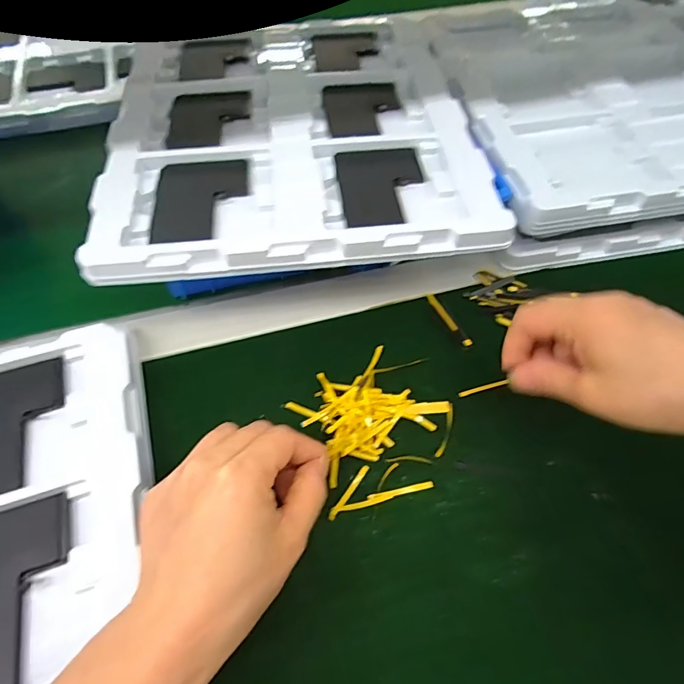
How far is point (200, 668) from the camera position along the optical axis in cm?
18.5

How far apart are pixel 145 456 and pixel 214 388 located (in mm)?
63

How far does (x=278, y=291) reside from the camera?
373 millimetres

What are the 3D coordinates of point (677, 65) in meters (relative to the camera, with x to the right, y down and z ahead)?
(0.350, -0.289, 0.469)

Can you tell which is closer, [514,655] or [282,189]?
[514,655]

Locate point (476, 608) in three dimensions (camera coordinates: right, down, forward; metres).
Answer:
(0.073, 0.144, 0.243)

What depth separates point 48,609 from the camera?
0.772ft

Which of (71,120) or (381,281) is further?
(71,120)

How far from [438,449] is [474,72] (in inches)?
14.19

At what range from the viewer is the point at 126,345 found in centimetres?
31.3

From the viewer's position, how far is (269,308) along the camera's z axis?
0.37 metres

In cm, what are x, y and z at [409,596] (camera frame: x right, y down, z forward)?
(3.7, 14.0, 24.7)

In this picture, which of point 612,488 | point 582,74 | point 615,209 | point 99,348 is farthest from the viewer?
point 582,74

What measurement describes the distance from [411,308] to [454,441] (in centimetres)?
11.1

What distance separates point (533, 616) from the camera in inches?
9.53

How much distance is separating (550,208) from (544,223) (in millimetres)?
11

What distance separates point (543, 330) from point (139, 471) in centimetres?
24.8

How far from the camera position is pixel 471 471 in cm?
28.4

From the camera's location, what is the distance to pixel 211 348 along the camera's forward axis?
341 millimetres

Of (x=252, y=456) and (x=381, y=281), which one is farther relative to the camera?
(x=381, y=281)

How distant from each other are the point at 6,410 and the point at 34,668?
0.503ft

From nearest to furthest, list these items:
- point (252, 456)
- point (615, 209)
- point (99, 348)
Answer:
point (252, 456)
point (99, 348)
point (615, 209)

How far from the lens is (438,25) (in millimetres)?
477
